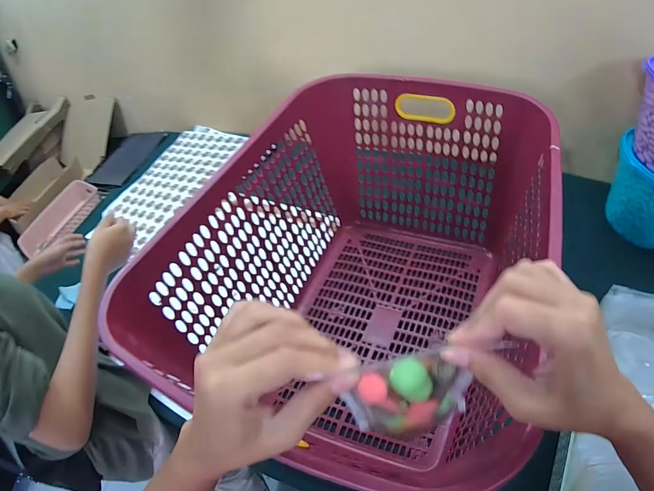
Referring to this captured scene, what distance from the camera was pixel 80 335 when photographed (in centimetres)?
37.4

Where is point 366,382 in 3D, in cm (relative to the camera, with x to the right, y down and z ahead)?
(2.2, 8.2, 21.6)

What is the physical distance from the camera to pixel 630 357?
386 millimetres

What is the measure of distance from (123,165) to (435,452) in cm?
123.1

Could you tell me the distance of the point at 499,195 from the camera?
59.8cm

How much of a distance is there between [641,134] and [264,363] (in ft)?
2.38

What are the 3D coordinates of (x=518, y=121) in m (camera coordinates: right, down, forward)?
(0.285, -0.189, 0.498)

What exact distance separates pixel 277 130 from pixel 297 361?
47.2cm

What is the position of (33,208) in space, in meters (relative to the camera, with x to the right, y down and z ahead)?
(-1.093, -0.124, 1.080)

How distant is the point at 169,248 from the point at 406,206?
463 mm

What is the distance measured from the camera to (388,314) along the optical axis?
634 mm

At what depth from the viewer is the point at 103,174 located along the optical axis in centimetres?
116.3

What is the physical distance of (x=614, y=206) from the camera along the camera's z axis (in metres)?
0.61

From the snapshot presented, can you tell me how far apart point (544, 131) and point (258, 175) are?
1.387ft

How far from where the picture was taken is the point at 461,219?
0.68m

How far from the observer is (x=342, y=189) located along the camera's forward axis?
736mm

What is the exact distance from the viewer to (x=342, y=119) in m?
0.64

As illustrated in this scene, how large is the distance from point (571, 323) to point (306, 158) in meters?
0.56
